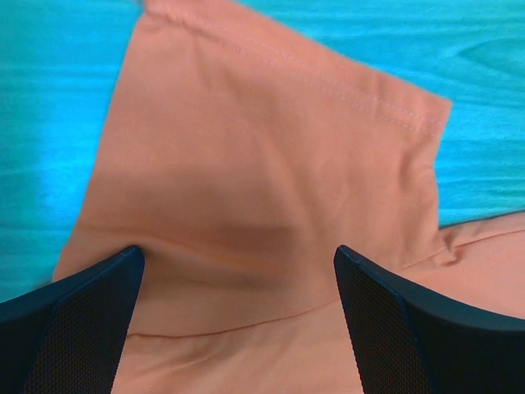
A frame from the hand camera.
(1) Sideways distance, fingertips to the fabric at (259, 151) in inches?
Solution: right: 0.4
(2) how far away is the fabric from the camera in this shot
Answer in inches. Leave out the unit.
Solution: 6.4
